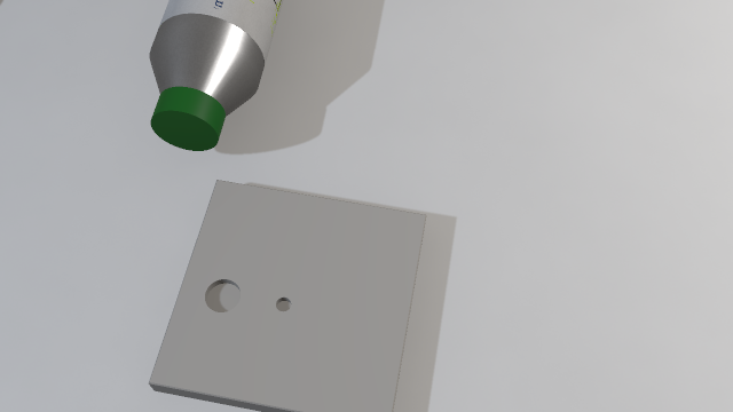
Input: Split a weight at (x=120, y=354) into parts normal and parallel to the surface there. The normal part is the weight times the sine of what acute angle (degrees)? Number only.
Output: 90
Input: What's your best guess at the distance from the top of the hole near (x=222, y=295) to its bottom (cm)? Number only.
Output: 0.4
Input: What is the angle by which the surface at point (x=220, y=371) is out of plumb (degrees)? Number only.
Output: 90
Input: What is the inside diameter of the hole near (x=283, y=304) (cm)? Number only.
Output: 0.6
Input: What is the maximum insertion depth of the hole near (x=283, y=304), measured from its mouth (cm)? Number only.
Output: 0.4
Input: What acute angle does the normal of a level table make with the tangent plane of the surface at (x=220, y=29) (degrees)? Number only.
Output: 67
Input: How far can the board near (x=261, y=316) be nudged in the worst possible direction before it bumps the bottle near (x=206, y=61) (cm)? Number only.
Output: 1.5
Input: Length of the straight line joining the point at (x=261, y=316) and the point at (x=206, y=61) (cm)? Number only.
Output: 11.2
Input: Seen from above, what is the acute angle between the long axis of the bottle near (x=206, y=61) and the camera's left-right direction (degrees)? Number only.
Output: 81
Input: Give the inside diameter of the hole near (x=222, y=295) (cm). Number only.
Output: 1.5
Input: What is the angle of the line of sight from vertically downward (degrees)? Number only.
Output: 30
